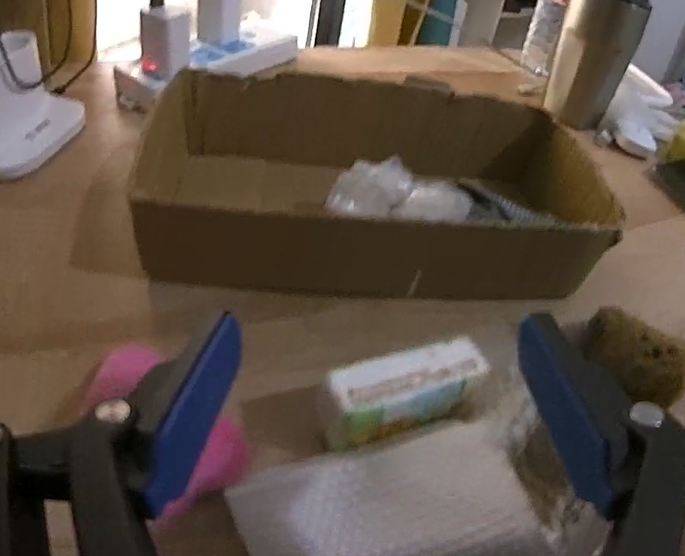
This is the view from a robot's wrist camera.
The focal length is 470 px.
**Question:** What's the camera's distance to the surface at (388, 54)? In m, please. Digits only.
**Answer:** 0.498

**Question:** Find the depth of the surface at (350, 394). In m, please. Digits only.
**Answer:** 0.169

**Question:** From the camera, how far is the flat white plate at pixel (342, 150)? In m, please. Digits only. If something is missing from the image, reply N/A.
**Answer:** N/A

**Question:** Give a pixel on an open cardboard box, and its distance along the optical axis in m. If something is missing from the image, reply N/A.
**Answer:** (379, 257), 0.228 meters

